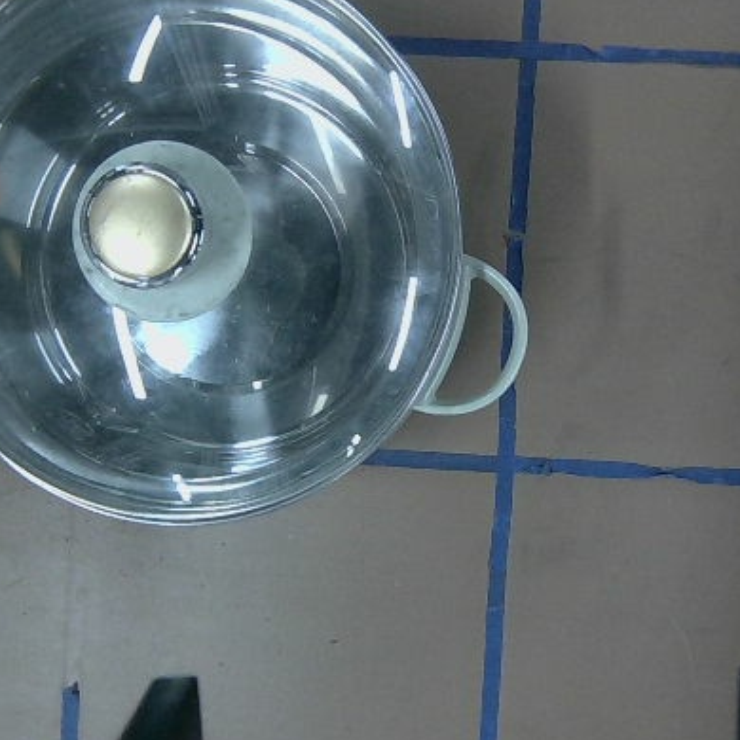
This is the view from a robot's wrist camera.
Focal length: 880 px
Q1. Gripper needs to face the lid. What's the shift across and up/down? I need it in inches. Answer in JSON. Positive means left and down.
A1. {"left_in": 3.6, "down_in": -3.5}

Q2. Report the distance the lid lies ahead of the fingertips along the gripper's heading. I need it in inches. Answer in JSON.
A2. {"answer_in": 6.4}

